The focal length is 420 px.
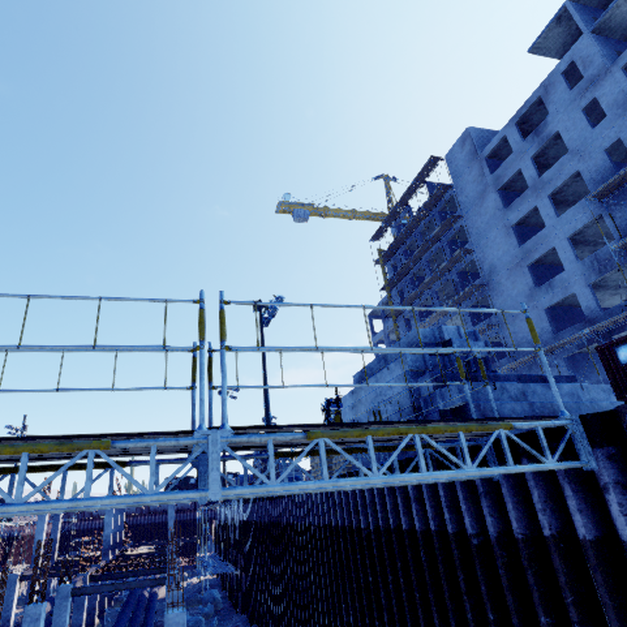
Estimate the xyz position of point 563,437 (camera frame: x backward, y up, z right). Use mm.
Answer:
(-4848, -1343, 2700)

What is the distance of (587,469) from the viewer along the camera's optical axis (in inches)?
189

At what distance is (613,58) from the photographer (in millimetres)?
30755

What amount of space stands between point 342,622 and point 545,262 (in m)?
34.6

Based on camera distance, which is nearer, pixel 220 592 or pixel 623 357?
pixel 623 357

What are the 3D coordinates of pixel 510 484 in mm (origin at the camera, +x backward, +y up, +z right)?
(-5932, -2290, 2614)

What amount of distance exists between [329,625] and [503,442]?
1055 centimetres

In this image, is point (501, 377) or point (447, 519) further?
point (501, 377)

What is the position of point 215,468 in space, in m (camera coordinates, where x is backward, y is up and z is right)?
(-3.50, -1.31, -0.84)

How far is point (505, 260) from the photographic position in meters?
38.6

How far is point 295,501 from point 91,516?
58.3 meters

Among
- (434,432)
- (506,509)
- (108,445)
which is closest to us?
(108,445)

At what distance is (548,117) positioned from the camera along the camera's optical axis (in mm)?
34564

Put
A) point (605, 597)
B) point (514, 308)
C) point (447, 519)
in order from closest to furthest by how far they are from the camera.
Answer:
point (605, 597) < point (447, 519) < point (514, 308)

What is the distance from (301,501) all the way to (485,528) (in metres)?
9.17

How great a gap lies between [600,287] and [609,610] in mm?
34391

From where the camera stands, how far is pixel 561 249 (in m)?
33.4

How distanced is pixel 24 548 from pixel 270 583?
41444mm

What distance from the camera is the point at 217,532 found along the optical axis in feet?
124

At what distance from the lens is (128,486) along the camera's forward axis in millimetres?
70656

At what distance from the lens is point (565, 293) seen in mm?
32989

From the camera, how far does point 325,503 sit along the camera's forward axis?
12346mm

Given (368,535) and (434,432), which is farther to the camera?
(368,535)
